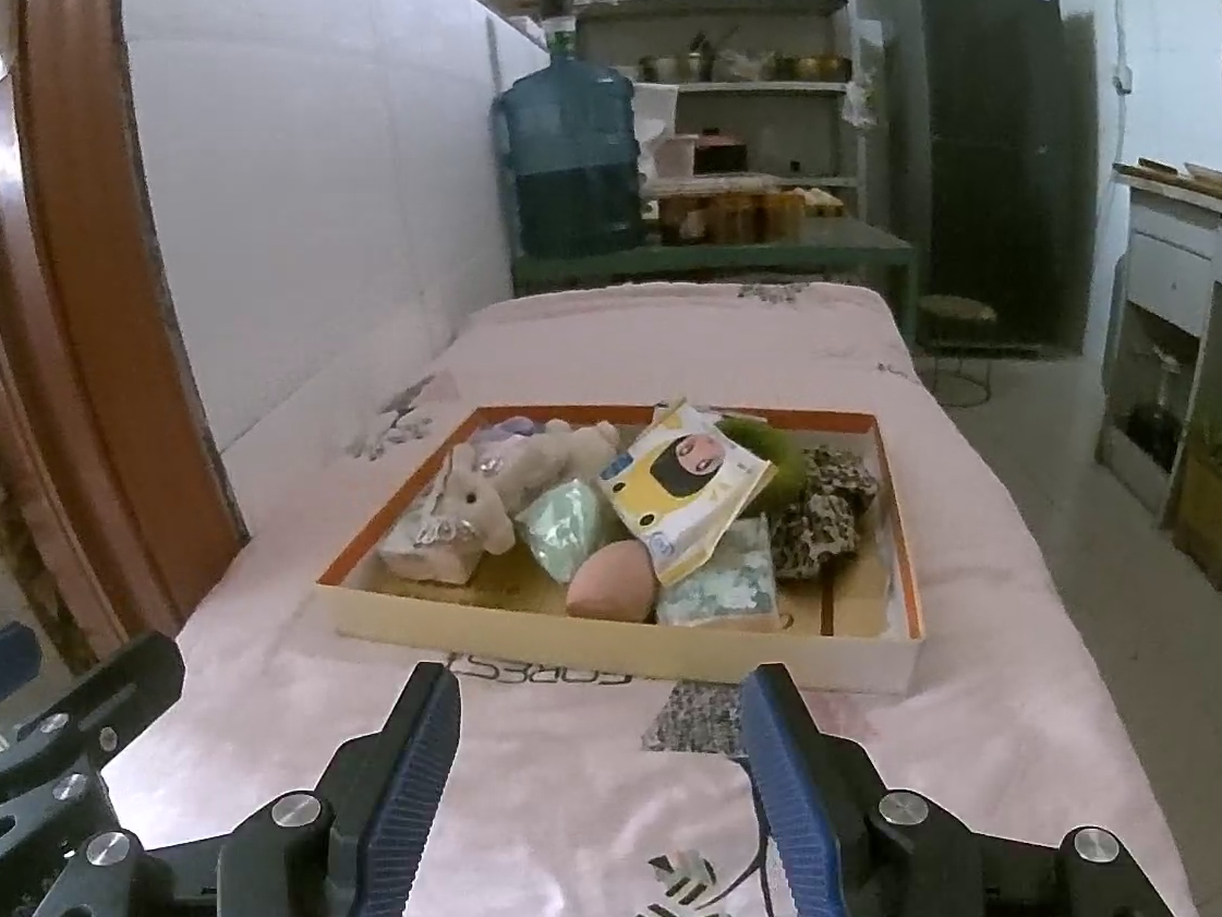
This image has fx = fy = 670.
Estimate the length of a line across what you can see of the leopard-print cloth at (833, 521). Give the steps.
Real span ≈ 4.0 cm
Edge pixels: (789, 507), (859, 530)
Span in pixels = √((859 - 789)² + (530 - 507)²) = 74 px
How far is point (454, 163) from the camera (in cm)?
92.0
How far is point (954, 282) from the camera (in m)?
2.008
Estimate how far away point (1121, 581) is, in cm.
102.0
